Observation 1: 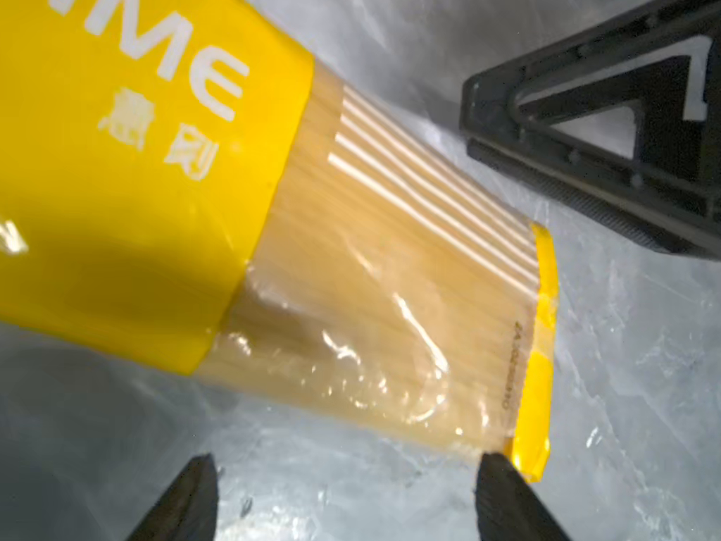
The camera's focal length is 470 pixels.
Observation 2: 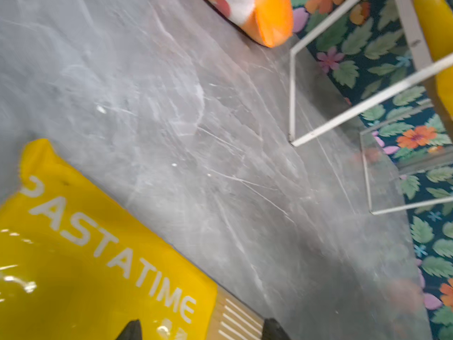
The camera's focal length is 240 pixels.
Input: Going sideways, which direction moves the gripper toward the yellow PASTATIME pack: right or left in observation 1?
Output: left
